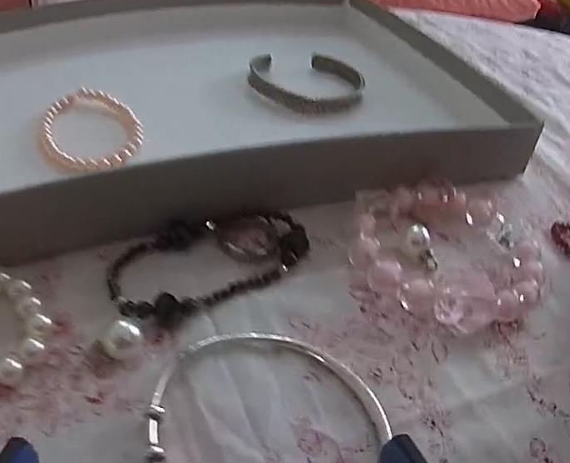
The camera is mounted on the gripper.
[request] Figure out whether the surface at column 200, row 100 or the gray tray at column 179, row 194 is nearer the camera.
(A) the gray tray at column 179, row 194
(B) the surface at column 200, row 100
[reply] (A) the gray tray at column 179, row 194
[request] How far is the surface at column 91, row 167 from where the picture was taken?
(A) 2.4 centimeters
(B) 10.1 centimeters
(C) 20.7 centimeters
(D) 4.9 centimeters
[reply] (C) 20.7 centimeters
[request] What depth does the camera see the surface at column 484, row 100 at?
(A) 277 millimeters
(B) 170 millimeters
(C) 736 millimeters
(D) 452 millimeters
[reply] (A) 277 millimeters
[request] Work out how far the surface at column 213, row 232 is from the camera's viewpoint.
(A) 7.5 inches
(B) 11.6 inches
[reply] (A) 7.5 inches
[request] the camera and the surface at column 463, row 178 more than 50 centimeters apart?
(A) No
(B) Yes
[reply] (A) No
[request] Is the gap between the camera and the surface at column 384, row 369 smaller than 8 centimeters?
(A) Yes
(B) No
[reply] (B) No
